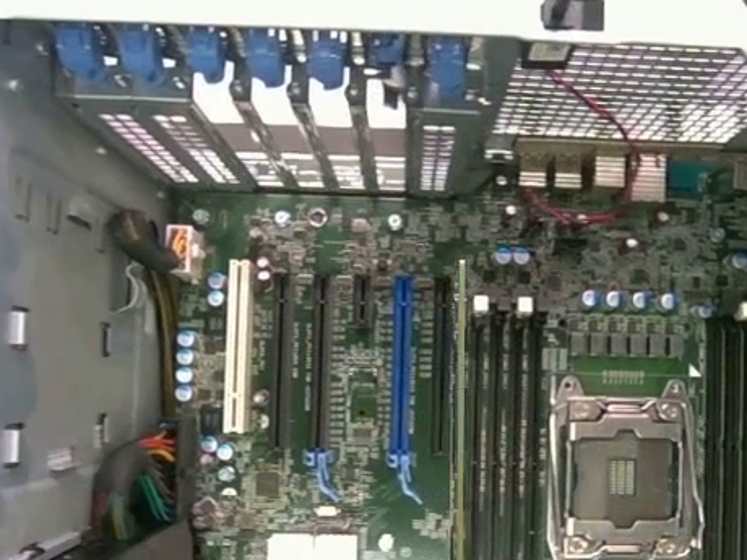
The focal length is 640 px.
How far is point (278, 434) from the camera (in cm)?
32.1
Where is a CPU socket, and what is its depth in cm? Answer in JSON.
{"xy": [621, 453], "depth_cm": 33.1}
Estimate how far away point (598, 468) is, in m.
0.330
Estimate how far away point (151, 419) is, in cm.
31.6
